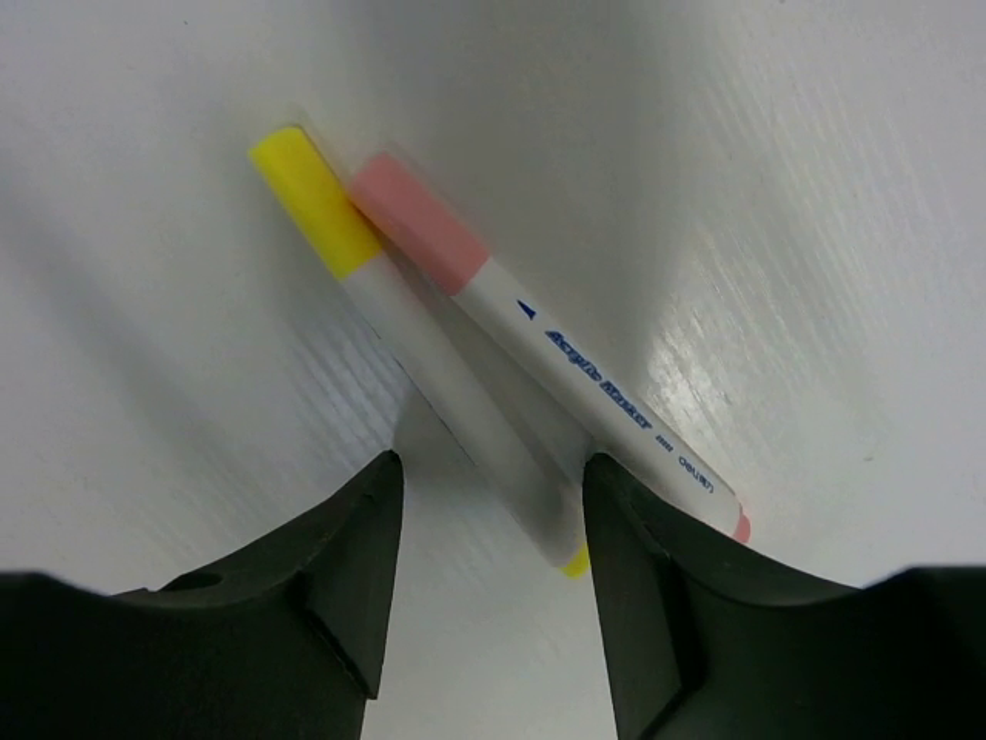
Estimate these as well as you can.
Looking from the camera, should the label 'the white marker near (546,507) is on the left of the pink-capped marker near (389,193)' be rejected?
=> yes
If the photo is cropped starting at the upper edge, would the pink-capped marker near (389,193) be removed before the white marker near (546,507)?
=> yes
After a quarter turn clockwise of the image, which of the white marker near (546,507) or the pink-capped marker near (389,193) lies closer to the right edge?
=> the pink-capped marker
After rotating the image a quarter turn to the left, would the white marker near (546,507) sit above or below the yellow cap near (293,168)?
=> above
